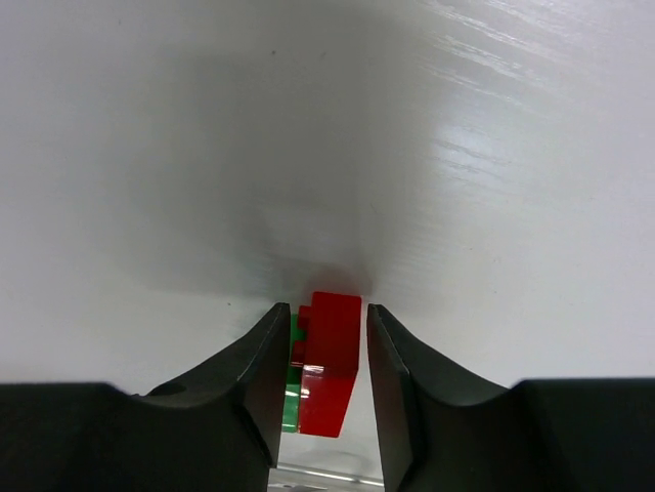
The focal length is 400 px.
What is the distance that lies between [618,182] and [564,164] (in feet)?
0.06

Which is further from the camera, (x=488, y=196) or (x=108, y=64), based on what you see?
(x=488, y=196)

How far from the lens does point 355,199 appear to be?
0.12 meters

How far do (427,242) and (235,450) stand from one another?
0.294 ft

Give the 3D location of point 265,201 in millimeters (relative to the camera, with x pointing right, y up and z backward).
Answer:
(-22, 15, -125)

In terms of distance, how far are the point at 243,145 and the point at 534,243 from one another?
96 millimetres

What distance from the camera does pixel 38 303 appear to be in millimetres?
174

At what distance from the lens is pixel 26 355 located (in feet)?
0.69

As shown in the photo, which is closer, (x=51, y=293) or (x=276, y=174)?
(x=276, y=174)

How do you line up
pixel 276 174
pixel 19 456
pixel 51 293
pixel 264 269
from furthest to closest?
pixel 51 293
pixel 264 269
pixel 276 174
pixel 19 456

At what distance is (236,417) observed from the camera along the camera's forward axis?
66 millimetres

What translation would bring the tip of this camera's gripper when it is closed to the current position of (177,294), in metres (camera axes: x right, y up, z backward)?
(-0.061, 0.004, -0.014)

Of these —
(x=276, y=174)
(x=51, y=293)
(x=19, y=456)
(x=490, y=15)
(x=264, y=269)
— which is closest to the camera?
(x=19, y=456)

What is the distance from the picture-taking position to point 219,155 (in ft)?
0.37

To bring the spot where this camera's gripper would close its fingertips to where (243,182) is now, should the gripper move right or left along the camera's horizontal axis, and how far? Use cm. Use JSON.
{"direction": "left", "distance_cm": 2.5}

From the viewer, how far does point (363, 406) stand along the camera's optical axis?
0.23 meters

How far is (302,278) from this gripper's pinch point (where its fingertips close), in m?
0.01

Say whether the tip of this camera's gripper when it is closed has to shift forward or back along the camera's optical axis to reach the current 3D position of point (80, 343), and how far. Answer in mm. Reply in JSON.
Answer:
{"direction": "forward", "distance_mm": 48}

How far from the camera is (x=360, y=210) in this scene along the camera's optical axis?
125mm

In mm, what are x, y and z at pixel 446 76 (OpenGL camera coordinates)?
(26, 41, -94)

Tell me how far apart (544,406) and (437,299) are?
0.405ft

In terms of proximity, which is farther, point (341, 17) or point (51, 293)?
point (51, 293)

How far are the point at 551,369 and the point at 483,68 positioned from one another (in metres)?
0.15

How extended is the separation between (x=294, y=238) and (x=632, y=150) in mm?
100

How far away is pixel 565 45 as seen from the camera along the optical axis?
0.09 m

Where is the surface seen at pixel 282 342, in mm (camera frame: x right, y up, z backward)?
(-16, -28, -123)

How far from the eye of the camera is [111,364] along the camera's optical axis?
0.692ft
